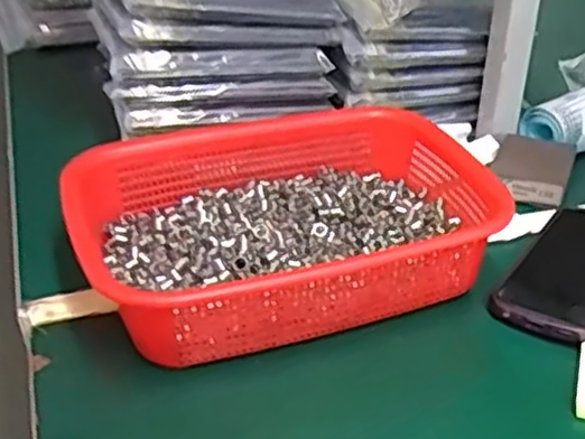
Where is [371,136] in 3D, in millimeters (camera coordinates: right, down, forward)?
(67, -70, 658)

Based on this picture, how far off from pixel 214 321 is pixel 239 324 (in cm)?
1.6

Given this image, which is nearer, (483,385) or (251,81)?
(483,385)

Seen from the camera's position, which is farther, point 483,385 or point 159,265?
point 159,265

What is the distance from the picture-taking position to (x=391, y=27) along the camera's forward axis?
69.9 centimetres

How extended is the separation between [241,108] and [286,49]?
67mm

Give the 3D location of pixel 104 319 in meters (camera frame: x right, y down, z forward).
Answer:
(-0.127, 0.069, 0.548)

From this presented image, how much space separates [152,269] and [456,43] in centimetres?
37.5

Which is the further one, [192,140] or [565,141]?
[565,141]

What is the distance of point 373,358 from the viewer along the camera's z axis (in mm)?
508

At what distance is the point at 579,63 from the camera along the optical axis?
0.955 m

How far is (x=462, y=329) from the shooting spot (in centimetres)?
52.8

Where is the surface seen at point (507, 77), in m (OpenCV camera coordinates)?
(0.205, -0.136, 0.734)

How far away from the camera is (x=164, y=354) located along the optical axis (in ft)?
1.610

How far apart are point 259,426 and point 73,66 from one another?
0.757 m

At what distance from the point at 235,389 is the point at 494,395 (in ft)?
0.538

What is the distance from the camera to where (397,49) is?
717 mm

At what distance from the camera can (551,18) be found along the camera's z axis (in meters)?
1.716

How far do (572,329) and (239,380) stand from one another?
0.226 m

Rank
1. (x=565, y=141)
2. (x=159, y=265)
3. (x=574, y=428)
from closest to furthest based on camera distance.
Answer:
(x=574, y=428) → (x=159, y=265) → (x=565, y=141)

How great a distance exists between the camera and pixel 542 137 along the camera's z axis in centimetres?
76.2

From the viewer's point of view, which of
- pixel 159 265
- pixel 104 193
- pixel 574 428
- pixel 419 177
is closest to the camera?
pixel 574 428

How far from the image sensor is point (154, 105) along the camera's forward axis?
27.31 inches
